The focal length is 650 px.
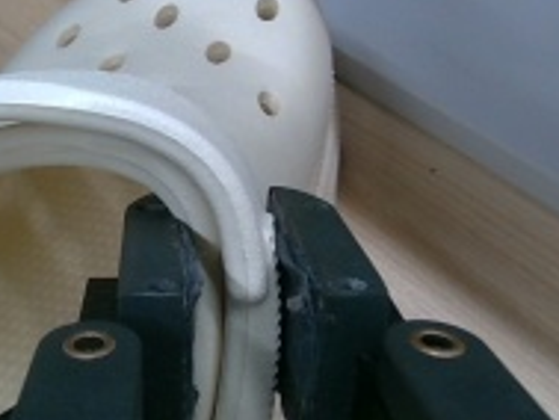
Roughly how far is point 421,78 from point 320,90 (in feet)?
0.249

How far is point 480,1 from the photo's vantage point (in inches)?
9.60

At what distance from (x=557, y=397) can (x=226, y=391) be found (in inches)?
4.98

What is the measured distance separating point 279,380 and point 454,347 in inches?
0.99

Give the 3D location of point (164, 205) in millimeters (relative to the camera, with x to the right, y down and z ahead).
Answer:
(-17, -1, 93)

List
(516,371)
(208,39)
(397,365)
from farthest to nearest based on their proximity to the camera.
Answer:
(516,371)
(208,39)
(397,365)

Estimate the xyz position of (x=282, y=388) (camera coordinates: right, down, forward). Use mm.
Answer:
(0, 24, 88)

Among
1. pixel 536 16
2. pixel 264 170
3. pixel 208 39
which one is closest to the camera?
pixel 264 170

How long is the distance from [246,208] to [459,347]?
0.031 m

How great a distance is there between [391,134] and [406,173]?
0.62 inches

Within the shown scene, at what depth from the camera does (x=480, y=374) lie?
2.74 inches

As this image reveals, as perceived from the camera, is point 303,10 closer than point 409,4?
Yes

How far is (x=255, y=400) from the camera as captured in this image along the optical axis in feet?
0.287

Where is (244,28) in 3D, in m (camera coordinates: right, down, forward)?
(-0.009, -0.045, 0.160)

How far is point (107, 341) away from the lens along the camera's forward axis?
68 millimetres

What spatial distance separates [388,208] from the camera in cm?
21.1

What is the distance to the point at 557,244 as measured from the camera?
20.5cm

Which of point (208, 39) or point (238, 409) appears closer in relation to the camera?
point (238, 409)

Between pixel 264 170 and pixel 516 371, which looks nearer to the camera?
pixel 264 170

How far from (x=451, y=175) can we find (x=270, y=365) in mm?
144

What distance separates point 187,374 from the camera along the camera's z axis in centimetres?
7.6

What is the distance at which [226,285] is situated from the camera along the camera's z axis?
0.289 feet

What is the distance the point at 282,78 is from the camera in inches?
5.85
